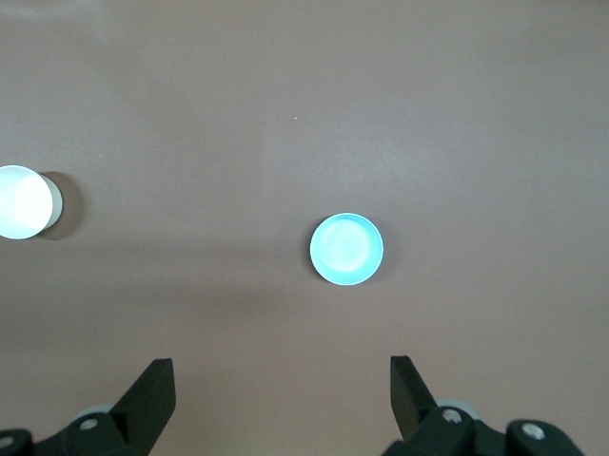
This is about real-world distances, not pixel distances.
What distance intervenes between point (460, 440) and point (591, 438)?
832mm

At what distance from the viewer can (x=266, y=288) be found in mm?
658

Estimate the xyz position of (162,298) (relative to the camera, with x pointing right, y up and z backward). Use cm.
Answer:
(-26.0, -12.5, -66.0)

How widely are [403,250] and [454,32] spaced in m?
0.38

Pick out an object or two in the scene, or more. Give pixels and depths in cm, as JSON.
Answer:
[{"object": "white bowl", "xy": [24, 200], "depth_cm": 61.5}, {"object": "blue bowl", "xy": [346, 249], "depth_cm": 64.3}]

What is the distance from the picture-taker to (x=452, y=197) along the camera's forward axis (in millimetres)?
644

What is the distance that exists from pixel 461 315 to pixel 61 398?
74.7cm

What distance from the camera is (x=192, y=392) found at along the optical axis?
2.209 feet

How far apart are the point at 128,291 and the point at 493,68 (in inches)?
29.50

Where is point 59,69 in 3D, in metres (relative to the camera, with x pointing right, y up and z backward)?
(-0.426, 0.276, -0.628)

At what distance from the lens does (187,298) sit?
0.66 m

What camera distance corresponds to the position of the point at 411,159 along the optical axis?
2.098ft

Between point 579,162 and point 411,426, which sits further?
point 579,162

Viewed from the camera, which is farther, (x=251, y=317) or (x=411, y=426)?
(x=251, y=317)

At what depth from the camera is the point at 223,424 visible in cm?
67.8

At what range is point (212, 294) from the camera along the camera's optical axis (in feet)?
2.16

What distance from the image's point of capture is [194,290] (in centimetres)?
65.8
